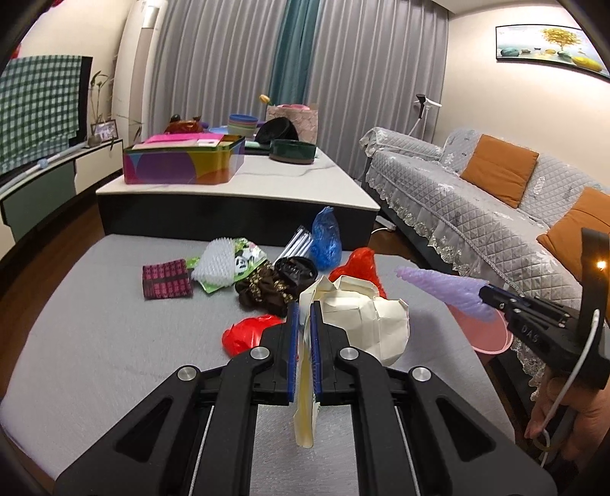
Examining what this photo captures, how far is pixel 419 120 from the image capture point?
186.0 cm

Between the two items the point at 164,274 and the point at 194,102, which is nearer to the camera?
the point at 164,274

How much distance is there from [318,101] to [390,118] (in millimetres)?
747

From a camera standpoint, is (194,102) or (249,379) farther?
(194,102)

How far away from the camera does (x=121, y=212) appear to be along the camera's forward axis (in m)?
0.36

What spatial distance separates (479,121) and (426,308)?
6.456ft

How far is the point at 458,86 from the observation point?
58.64 inches

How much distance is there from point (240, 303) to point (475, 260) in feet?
2.62

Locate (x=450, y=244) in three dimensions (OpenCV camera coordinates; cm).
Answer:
(58.9, -1.9, 82.8)

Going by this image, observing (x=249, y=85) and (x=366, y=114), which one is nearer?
(x=249, y=85)

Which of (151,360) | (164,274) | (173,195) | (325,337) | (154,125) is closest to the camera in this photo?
(325,337)

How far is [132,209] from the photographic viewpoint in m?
0.37

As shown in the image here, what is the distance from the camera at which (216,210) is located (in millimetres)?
393

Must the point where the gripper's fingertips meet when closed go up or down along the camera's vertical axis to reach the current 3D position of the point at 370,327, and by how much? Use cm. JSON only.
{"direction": "down", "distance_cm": 2.8}

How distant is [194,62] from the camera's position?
1462 millimetres

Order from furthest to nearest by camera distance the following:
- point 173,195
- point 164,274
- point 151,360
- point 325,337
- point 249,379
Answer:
point 173,195 > point 164,274 > point 151,360 > point 325,337 > point 249,379

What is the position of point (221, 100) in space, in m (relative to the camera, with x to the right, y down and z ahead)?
(-0.766, -1.354, 1.729)

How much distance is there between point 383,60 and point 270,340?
2.55 meters

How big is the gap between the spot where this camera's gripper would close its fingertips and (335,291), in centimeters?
5.3

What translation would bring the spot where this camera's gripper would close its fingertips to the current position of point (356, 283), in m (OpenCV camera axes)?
(0.040, -0.008, 0.049)

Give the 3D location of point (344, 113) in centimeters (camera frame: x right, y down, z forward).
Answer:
(36.9, -128.1, 193.9)

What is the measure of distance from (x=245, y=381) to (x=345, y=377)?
3.3 cm

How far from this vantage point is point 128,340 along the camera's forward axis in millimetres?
213

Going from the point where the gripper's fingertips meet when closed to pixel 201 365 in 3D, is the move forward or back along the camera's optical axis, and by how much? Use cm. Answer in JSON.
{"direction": "forward", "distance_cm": 8.9}

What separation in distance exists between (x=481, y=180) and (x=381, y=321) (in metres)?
1.50

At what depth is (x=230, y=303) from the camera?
307 mm

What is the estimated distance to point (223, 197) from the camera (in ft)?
1.25
